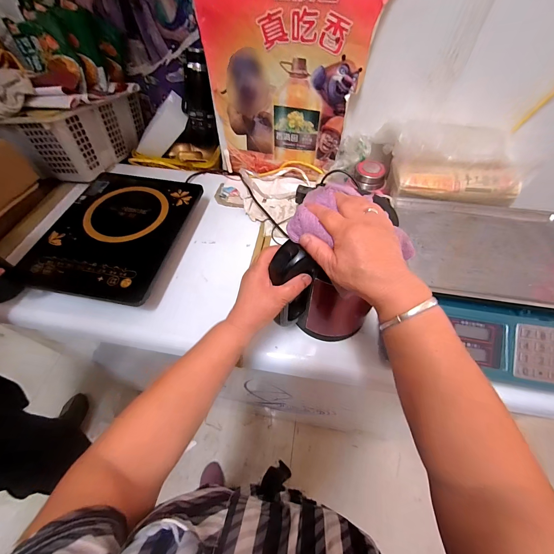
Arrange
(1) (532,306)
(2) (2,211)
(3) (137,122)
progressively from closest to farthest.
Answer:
1. (1) (532,306)
2. (2) (2,211)
3. (3) (137,122)

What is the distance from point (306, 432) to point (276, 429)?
0.135 meters

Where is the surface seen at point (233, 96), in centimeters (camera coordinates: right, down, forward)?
(-10.6, -44.0, 65.3)

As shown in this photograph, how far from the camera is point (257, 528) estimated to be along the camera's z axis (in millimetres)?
228

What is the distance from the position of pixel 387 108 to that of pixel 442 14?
168mm

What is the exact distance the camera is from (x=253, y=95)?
637 mm

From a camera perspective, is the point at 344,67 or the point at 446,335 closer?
the point at 446,335

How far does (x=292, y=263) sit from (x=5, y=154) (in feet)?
2.431

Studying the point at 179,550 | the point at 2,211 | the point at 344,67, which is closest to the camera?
the point at 179,550

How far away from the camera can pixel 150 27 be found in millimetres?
701

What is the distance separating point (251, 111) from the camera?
26.29 inches

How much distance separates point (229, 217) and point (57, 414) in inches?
50.65

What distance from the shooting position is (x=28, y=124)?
652 mm

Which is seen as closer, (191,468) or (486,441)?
(486,441)

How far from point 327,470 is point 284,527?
3.258 feet

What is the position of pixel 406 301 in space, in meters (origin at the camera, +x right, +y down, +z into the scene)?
(0.122, 0.023, 0.252)

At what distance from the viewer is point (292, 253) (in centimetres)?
31.1

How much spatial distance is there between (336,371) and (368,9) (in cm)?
64.8

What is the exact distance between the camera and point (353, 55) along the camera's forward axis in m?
0.535

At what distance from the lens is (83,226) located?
1.924ft

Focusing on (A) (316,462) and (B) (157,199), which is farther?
(A) (316,462)

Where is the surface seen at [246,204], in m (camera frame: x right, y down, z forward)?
(-0.082, -0.193, 0.715)

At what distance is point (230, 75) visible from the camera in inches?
24.07
